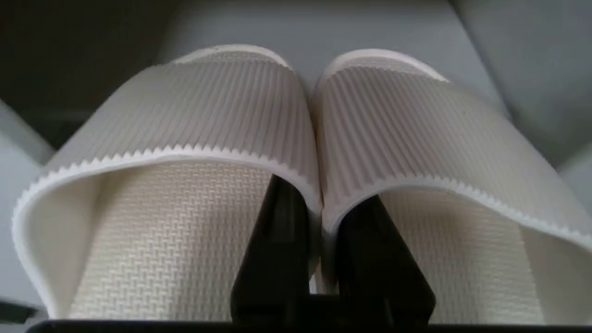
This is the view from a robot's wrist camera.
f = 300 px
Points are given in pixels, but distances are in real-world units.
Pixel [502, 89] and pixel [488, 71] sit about 1.7 in from each other.
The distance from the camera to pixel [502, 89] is 15.7 in.
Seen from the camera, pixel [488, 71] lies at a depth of 14.9 in.
